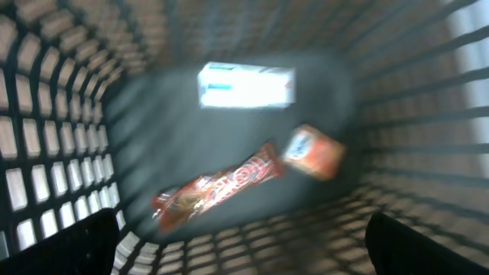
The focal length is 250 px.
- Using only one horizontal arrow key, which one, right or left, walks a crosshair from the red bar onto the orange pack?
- Right
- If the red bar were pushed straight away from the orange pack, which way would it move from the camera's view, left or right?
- Left
